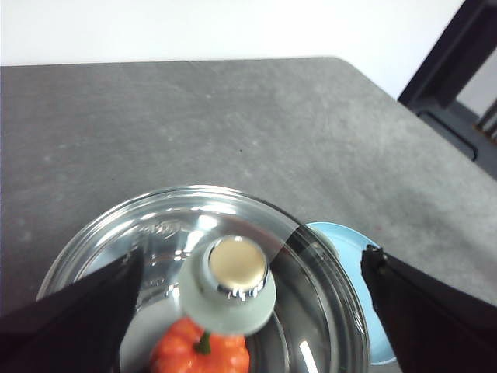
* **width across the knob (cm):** 6.5
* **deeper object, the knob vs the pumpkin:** pumpkin
